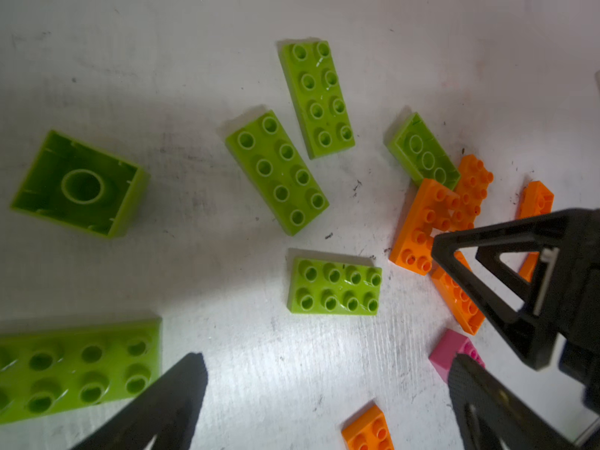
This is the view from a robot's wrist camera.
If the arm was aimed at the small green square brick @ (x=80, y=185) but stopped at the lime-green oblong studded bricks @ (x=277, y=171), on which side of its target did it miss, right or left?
right
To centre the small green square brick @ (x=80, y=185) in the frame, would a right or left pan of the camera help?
left
